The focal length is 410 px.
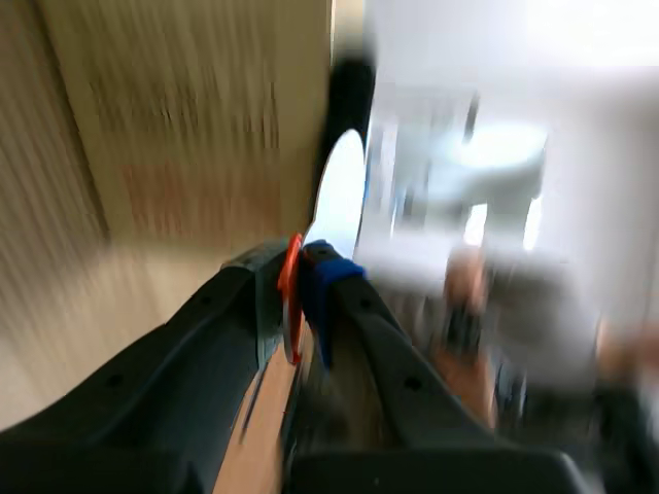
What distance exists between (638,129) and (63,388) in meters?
2.593

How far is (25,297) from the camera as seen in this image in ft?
0.480

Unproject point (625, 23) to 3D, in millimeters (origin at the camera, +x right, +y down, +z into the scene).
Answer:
(994, -760, 1364)

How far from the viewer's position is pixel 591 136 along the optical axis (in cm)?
219.8

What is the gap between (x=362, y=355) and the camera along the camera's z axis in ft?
0.239

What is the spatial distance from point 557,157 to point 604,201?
0.352 metres

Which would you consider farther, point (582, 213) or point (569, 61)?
point (582, 213)

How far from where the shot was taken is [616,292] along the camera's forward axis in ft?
7.197

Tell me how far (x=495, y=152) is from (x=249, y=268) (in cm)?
231.3

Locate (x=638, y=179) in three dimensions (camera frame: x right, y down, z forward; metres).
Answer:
(1.689, -0.362, 2.214)

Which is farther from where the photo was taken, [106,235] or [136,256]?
[136,256]

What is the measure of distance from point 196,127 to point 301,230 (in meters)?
0.055

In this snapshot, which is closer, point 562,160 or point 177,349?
point 177,349

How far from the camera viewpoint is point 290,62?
0.437 ft

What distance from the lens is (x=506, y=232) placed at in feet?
7.345

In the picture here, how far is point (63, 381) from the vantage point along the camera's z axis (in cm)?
17.0

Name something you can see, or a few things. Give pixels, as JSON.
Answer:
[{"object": "white disc", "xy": [338, 195]}]

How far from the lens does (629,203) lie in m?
2.212
